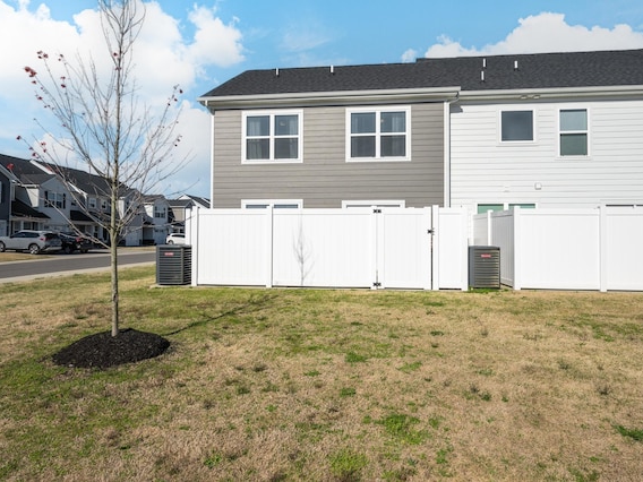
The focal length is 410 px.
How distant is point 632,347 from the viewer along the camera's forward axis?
533 cm

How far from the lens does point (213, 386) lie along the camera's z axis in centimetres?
421

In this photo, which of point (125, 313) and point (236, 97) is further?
point (236, 97)

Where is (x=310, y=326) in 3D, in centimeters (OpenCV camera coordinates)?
(-17, 138, 664)

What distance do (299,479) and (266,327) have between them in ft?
13.1

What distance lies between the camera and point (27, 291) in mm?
10996

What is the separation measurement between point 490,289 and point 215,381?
7.88 meters

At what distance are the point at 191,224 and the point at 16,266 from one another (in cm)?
1464

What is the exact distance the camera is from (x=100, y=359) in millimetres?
4856

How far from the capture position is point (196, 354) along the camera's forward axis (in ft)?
17.1

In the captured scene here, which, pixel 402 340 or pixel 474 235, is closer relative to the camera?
pixel 402 340

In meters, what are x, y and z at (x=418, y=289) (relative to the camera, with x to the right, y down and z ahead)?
(2.39, 1.18, 10.04)

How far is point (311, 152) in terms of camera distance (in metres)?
13.0

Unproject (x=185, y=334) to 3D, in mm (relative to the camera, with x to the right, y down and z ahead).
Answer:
(-2034, 1395, 6189)

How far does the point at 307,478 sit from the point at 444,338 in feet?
12.1

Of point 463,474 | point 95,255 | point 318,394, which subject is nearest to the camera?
point 463,474

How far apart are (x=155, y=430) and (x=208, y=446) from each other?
549mm

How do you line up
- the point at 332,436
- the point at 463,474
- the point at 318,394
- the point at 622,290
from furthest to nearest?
the point at 622,290
the point at 318,394
the point at 332,436
the point at 463,474

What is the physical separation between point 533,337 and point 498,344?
74 cm

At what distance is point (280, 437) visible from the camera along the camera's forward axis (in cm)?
318

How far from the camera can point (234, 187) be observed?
43.9ft

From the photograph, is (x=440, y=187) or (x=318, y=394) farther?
(x=440, y=187)

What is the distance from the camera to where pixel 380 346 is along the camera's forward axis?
5511mm
